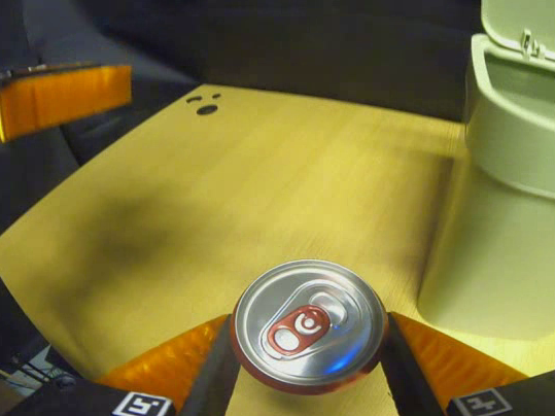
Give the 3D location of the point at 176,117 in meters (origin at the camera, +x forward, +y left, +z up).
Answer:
(0.749, 0.248, 0.242)

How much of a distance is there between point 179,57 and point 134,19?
18.4cm

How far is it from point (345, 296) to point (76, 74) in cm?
17.4

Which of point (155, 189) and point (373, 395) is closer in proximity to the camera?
point (373, 395)

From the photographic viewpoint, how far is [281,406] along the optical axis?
10.68 inches

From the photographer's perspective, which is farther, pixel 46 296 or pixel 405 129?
pixel 405 129

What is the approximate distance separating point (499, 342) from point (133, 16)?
103.8 cm

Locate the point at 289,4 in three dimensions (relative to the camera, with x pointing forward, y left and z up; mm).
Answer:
(504, -14, 422)

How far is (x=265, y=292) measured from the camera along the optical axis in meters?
0.13

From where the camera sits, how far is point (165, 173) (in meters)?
0.58

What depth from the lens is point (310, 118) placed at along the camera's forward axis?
662mm

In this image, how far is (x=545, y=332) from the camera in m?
0.24

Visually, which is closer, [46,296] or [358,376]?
[358,376]

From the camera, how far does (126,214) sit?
1.675 feet

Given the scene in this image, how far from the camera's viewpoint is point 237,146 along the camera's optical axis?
0.62m

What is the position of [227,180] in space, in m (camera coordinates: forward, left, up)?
(0.549, 0.085, 0.051)

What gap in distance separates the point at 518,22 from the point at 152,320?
544 mm

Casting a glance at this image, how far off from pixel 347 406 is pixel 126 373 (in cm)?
25.6

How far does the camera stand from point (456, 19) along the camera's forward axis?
38.4cm

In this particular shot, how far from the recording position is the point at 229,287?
392mm

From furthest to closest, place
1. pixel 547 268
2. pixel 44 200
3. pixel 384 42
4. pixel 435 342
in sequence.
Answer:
pixel 44 200, pixel 384 42, pixel 547 268, pixel 435 342

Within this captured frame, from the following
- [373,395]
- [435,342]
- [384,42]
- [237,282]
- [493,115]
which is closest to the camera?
[435,342]

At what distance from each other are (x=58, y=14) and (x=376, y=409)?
111.6 centimetres
